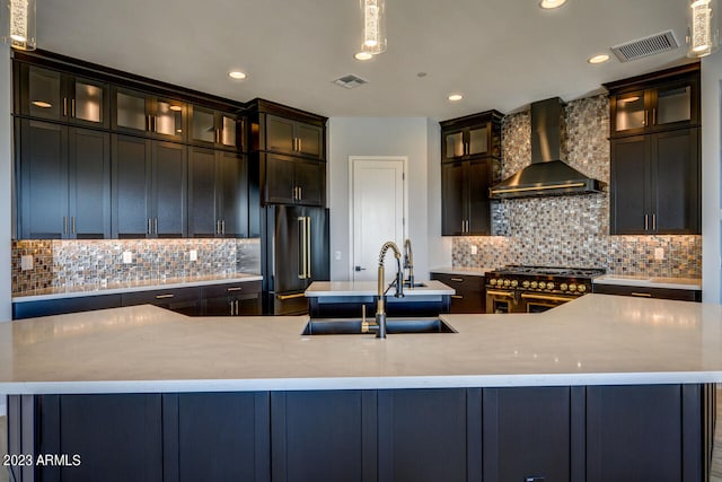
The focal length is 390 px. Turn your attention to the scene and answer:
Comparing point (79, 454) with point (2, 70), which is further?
point (2, 70)

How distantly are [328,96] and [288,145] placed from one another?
81 centimetres

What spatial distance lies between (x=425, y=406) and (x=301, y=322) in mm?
837

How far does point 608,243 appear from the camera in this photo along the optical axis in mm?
4422

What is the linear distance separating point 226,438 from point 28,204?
3197 mm

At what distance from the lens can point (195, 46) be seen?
3211 mm

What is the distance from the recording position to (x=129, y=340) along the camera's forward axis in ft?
5.43

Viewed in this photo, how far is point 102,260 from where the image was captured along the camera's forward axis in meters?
4.00

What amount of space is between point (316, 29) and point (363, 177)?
7.72 ft

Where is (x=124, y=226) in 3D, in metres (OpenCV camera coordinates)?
(-2.32, -0.14, 3.86)

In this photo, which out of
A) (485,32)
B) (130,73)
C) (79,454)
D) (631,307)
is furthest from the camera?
(130,73)

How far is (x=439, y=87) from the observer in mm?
4129

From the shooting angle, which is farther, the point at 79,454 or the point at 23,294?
the point at 23,294

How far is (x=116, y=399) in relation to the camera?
1.32 meters

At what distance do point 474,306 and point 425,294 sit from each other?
191 centimetres

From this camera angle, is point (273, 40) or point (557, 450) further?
point (273, 40)

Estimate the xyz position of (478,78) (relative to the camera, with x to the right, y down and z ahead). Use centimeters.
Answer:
(118, -162, 393)

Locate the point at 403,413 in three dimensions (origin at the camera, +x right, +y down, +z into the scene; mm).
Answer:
(144, 587, 1339)

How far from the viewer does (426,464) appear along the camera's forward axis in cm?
134

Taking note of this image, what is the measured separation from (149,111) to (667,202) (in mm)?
5201

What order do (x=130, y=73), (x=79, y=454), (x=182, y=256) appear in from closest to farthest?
(x=79, y=454), (x=130, y=73), (x=182, y=256)

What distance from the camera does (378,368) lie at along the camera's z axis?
130cm

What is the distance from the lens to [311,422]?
133 cm
